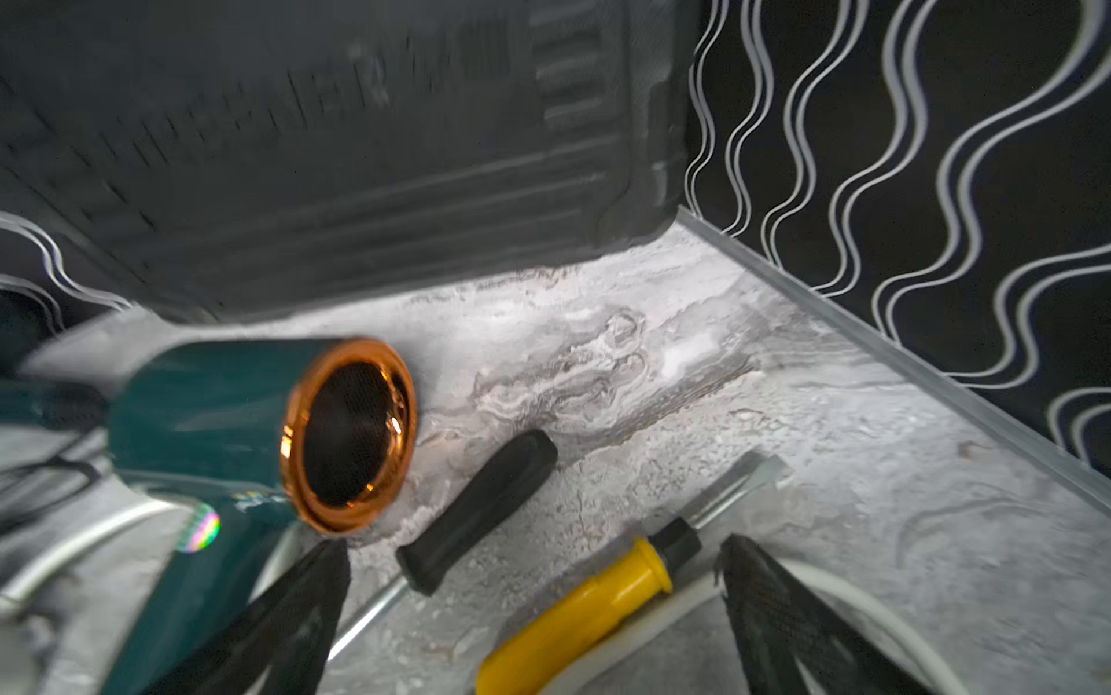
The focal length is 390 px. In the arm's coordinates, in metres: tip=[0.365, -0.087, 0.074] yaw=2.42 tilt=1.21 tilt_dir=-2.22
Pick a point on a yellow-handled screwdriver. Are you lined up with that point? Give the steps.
Yellow-handled screwdriver: pixel (589, 608)
Going straight down, the gripper lands at: (581, 609)
Gap right in the image ≈ 0.002 m
Gap up in the image ≈ 0.001 m
Image right, in the arm's axes = (cos(yaw), sin(yaw)) = (cos(2.42), sin(2.42)) = (-0.751, 0.661)
Image up, in the arm's axes = (-sin(yaw), cos(yaw)) = (-0.661, -0.751)
Move = gap right * image right + gap up * image up = 0.002 * (-0.751, 0.661) + 0.001 * (-0.661, -0.751) = (-0.002, 0.001) m
Target = tip + move = (0.365, -0.087) + (-0.002, 0.001) = (0.363, -0.086) m
Length of the move = sqrt((-0.002)^2 + 0.001^2) = 0.002 m
Lined up (within 0.02 m)? 0.002 < 0.02, so yes
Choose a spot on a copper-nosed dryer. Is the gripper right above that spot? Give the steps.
Copper-nosed dryer: pixel (210, 410)
Going straight down, the gripper lands at: (581, 609)
Gap right in the image ≈ -0.128 m
Gap up in the image ≈ 0.054 m
Image right, in the arm's axes = (cos(yaw), sin(yaw)) = (cos(2.42), sin(2.42)) = (-0.751, 0.661)
Image up, in the arm's axes = (-sin(yaw), cos(yaw)) = (-0.661, -0.751)
Move = gap right * image right + gap up * image up = -0.128 * (-0.751, 0.661) + 0.054 * (-0.661, -0.751) = (0.060, -0.125) m
Target = tip + move = (0.365, -0.087) + (0.060, -0.125) = (0.425, -0.212) m
Length of the move = sqrt(0.060^2 + (-0.125)^2) = 0.139 m
Lined up (within 0.02 m)? 0.139 >= 0.02, so no
